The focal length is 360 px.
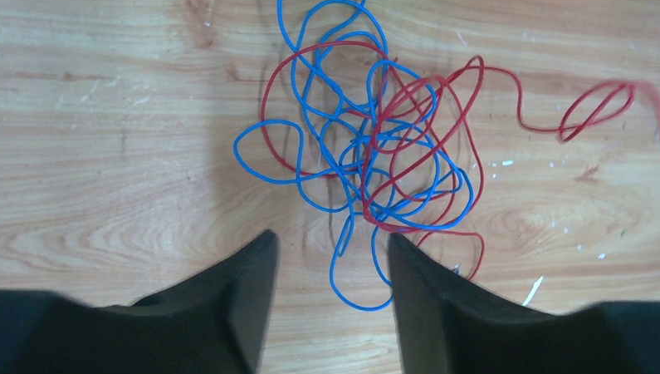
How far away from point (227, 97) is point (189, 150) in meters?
0.035

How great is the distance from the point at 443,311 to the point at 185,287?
2.28 inches

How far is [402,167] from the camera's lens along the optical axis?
224 millimetres

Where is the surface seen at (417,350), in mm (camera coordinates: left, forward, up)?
(-22, 91, -42)

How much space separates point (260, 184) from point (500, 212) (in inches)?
6.54

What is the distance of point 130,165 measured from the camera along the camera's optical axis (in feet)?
0.608

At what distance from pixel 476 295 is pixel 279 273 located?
0.151 meters

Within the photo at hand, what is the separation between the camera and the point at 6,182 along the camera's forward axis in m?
0.173

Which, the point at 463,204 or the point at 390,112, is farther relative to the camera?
the point at 463,204

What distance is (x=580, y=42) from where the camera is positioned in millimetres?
242

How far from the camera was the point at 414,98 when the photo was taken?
218mm

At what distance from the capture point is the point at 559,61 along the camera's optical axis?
0.240 metres

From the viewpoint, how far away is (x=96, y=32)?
172 millimetres

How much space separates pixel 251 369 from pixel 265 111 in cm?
13.5

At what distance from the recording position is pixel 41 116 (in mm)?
172

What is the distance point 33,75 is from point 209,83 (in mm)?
79

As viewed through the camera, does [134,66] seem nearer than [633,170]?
Yes

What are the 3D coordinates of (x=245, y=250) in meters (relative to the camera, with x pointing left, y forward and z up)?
(0.027, 0.114, -0.020)

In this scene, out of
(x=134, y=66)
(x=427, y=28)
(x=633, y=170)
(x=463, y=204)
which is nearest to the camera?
(x=134, y=66)

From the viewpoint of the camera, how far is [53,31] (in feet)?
0.550

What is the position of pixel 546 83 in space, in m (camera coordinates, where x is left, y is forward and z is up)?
(-0.147, 0.240, 0.070)

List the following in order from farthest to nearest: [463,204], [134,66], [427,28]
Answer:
1. [463,204]
2. [427,28]
3. [134,66]

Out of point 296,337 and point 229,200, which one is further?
point 296,337
